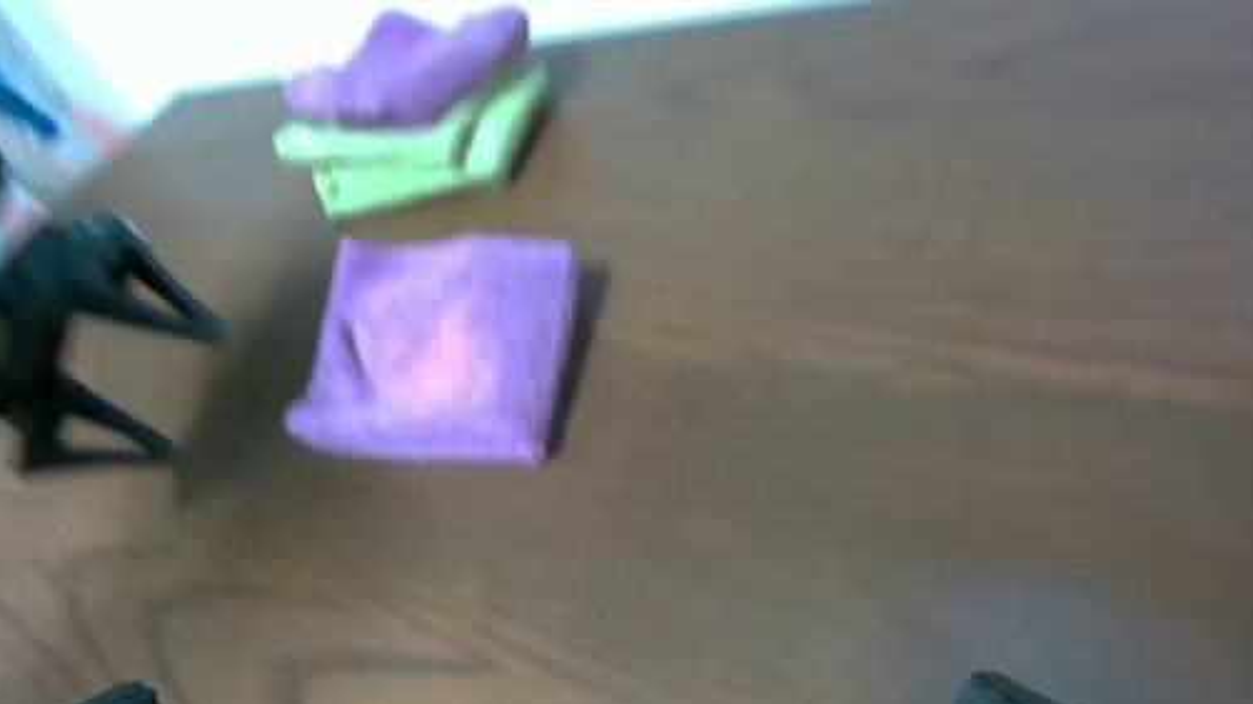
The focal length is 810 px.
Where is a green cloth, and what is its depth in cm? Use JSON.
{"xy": [388, 171], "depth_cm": 58.5}
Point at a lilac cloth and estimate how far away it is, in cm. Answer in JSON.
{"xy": [448, 315], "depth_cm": 43.2}
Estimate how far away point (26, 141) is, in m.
1.068
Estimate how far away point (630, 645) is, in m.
0.324
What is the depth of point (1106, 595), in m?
0.272
